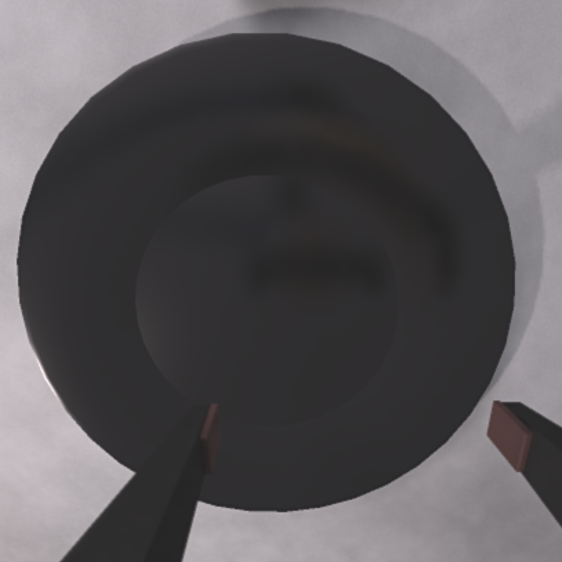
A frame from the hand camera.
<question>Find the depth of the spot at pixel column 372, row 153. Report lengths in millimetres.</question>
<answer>169 mm</answer>
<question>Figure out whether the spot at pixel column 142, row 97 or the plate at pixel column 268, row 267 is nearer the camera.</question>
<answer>the spot at pixel column 142, row 97</answer>
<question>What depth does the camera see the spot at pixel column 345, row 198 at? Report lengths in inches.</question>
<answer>7.1 in</answer>
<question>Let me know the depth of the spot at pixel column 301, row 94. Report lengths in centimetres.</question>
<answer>16.2 cm</answer>
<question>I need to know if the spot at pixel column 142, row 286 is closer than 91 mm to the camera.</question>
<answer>no</answer>
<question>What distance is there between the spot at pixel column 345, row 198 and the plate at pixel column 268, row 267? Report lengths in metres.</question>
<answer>0.052 m</answer>
